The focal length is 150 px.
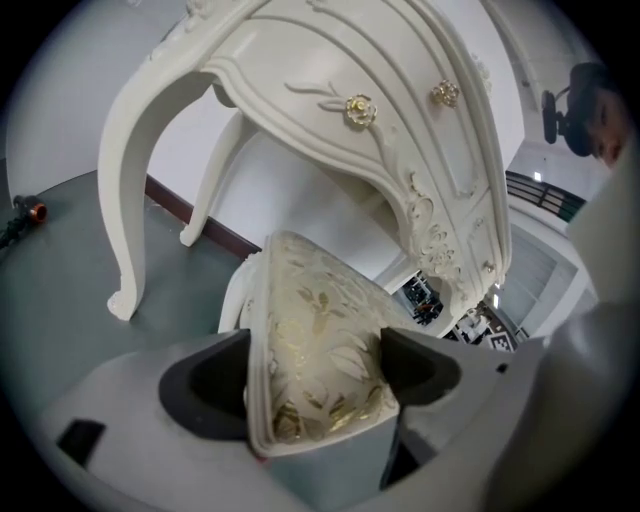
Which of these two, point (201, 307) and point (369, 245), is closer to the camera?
point (201, 307)

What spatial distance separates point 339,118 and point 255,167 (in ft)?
1.708

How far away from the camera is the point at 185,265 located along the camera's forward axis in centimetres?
45.1

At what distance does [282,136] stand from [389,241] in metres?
0.728

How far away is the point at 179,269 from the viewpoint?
423 millimetres

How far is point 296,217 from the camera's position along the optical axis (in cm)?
61.7

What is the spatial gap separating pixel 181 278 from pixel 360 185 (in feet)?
2.211

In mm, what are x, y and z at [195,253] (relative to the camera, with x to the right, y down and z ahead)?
(-500, -5, 514)

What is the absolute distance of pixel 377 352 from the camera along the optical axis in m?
0.095

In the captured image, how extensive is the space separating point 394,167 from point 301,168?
470mm

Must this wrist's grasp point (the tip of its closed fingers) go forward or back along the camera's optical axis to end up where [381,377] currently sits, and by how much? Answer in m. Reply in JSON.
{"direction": "back", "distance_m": 0.026}

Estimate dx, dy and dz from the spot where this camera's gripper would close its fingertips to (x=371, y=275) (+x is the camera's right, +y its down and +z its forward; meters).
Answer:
(0.292, 0.065, 0.715)

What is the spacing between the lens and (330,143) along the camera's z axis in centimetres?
11.0

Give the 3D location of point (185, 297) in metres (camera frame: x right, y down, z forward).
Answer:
(-0.432, 0.140, 0.387)

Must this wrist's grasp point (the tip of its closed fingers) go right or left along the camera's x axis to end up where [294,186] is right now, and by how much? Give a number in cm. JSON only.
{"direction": "left", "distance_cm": 10.1}

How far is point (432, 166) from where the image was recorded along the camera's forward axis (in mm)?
140

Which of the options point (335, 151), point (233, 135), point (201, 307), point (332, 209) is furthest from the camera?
point (332, 209)

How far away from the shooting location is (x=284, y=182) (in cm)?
53.8

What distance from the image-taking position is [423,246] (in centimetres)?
20.7

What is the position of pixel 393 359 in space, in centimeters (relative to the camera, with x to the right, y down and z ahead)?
(4.8, 6.8, 8.0)

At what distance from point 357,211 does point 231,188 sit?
528 millimetres

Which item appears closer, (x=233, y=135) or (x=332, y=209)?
(x=233, y=135)

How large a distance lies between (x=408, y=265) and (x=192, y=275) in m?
0.936

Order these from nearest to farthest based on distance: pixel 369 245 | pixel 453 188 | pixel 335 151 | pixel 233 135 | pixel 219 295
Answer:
pixel 335 151 < pixel 453 188 < pixel 233 135 < pixel 219 295 < pixel 369 245

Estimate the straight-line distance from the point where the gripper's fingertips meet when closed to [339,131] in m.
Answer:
0.156

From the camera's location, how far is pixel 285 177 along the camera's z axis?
52.8cm

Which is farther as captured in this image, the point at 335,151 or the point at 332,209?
the point at 332,209
